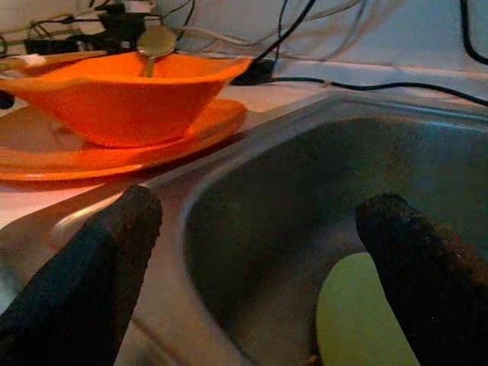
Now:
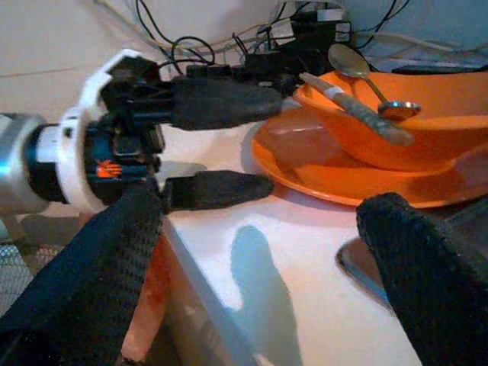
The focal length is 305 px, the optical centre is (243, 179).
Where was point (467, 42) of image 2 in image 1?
[252, 36]
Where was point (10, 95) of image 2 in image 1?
out of view
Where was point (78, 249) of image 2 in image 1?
on the gripper
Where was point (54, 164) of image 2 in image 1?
out of view
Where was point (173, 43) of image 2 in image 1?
out of view
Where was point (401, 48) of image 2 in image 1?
[207, 42]
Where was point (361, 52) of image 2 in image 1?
[175, 46]
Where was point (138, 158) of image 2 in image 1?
out of view
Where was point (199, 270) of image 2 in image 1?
out of view
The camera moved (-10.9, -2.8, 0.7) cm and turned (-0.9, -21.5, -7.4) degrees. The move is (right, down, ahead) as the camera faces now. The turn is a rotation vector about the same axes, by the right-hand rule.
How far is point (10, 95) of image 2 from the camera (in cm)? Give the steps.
Same point in image 1: out of view, so can't triangulate
Depth by eye ≈ 56.4 cm
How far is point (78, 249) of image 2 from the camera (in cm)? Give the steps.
Same point in image 1: it moves with the camera, so can't triangulate
Depth by eye ≈ 6.7 cm
